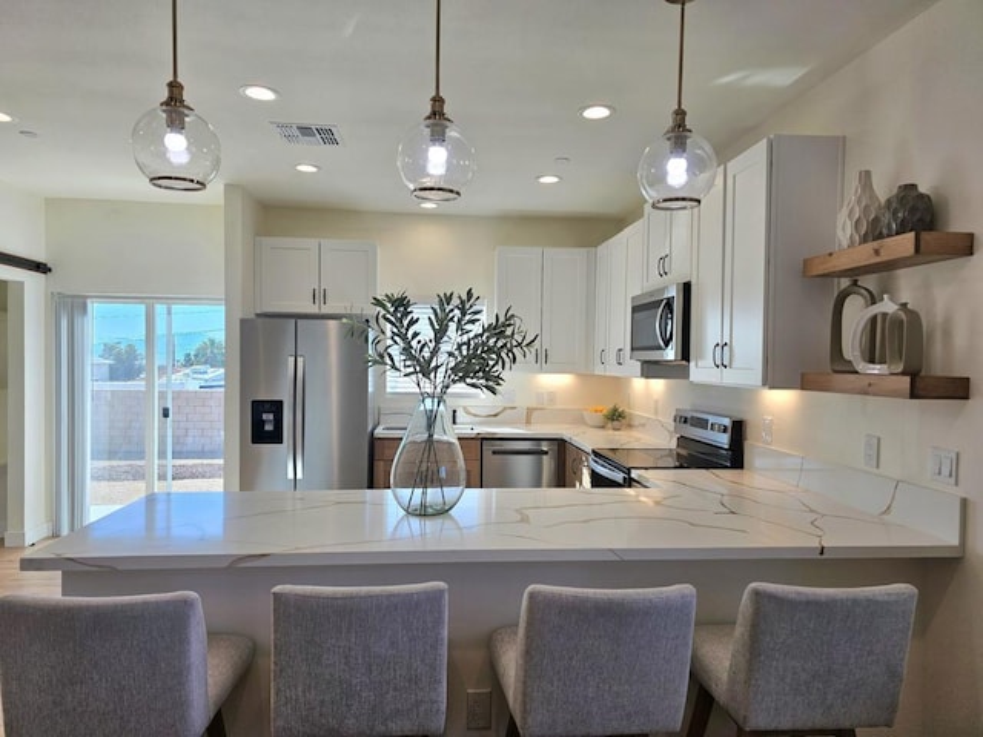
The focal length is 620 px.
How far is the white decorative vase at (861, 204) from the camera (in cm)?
203.9
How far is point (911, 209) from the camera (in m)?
1.918
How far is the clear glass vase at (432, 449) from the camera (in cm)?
198.5
